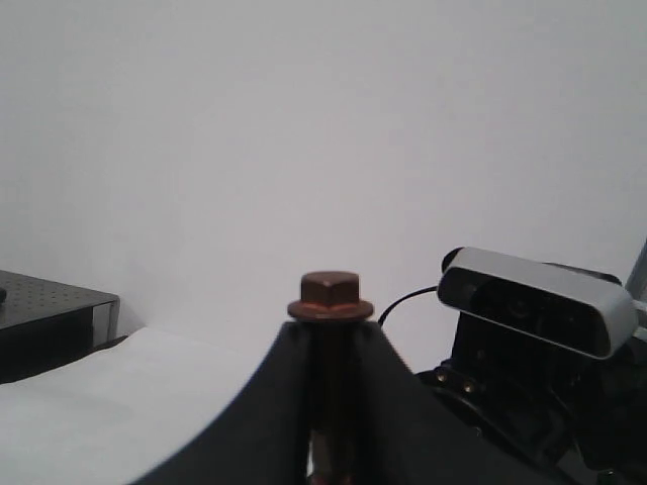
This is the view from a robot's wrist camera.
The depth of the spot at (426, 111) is 713 mm.
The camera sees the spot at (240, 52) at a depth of 771 mm.
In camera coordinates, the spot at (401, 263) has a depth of 728 mm.
